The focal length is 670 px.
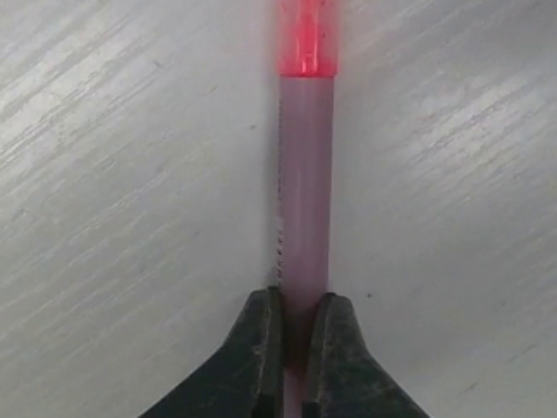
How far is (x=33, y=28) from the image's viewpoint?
0.441 ft

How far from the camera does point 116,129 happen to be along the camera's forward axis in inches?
5.49

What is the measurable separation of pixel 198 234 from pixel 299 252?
23 millimetres

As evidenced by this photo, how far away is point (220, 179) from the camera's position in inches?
5.63

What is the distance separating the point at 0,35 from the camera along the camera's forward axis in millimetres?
134

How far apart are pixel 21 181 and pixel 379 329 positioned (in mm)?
83

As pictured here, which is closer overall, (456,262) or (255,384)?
(255,384)

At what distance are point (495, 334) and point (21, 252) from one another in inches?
4.23

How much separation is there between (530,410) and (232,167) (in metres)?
0.094

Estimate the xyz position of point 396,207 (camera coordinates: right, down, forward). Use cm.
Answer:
(2.6, 0.0, 14.6)

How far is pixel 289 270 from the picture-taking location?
13.9 centimetres

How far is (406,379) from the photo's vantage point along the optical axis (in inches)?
6.15

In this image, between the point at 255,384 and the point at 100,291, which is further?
the point at 100,291

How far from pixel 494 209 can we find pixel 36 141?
3.85 inches

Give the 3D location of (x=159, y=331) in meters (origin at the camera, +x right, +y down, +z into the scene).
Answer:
(-0.026, 0.027, 0.150)

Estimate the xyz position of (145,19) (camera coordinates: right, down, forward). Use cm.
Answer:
(-2.6, -3.7, 13.5)

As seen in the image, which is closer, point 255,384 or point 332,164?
point 255,384

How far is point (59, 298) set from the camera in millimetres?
147

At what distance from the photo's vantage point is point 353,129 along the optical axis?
142mm

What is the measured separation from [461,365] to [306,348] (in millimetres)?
65

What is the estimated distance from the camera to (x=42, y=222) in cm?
14.3
